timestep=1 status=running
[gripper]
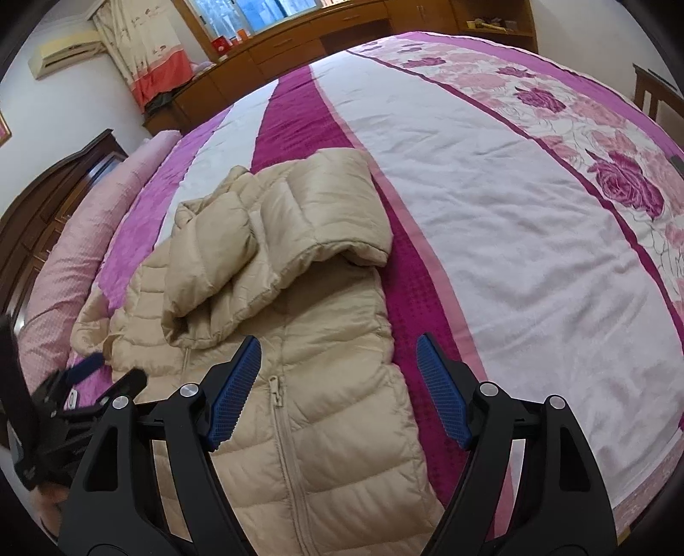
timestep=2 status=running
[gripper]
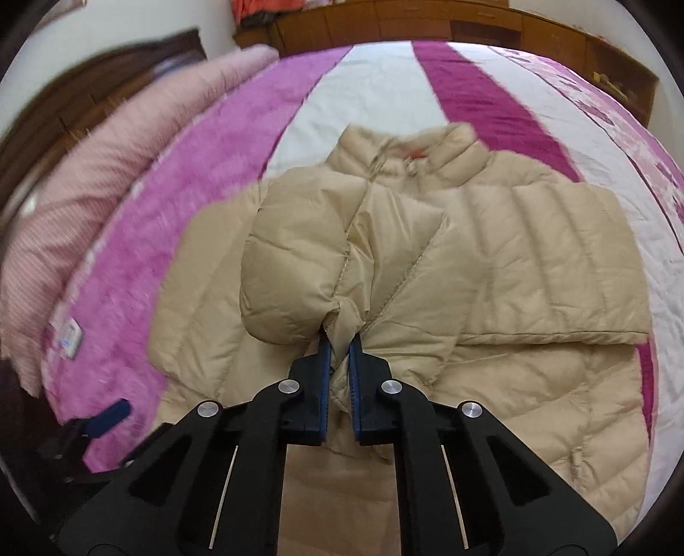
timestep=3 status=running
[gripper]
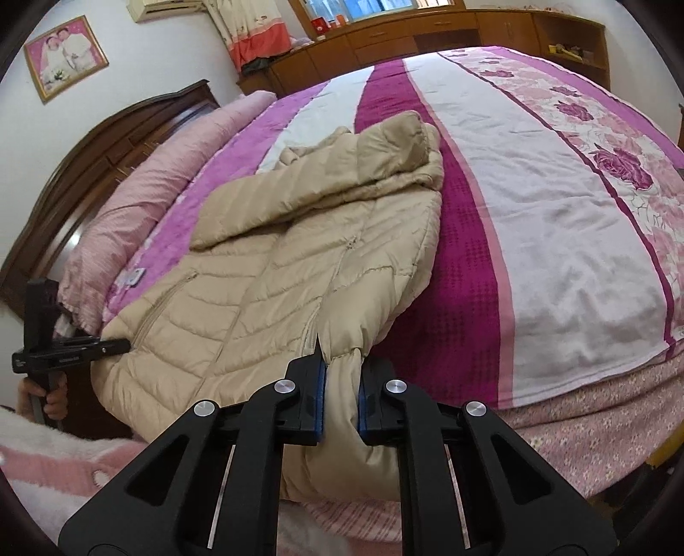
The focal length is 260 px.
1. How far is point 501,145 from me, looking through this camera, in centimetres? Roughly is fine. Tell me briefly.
Looking through the camera, point 501,145 is about 31 centimeters away.
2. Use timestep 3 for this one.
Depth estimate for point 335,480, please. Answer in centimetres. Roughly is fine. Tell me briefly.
The camera's distance to point 335,480 comes out to 8 centimeters.
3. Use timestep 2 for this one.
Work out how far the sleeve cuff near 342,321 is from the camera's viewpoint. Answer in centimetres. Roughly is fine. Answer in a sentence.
Along the camera's viewing axis, the sleeve cuff near 342,321 is 11 centimeters out.
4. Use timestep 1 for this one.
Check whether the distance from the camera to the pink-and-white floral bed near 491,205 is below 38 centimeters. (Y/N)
Y
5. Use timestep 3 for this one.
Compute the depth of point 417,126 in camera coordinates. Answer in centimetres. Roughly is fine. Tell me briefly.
Point 417,126 sits 28 centimeters from the camera.
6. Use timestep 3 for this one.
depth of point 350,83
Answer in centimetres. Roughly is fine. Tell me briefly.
The camera depth at point 350,83 is 98 centimeters.
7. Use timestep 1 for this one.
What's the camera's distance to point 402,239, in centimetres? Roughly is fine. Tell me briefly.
Point 402,239 sits 23 centimeters from the camera.
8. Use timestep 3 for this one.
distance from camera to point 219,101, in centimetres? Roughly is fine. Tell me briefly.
The depth of point 219,101 is 172 centimeters.
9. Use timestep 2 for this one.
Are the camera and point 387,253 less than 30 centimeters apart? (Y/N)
Y
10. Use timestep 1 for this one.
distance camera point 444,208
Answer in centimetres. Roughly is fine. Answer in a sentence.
Relative to the camera, point 444,208 sits at a depth of 22 centimeters.
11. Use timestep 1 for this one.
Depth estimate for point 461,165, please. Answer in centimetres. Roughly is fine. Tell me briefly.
In camera coordinates, point 461,165 has a depth of 24 centimeters.
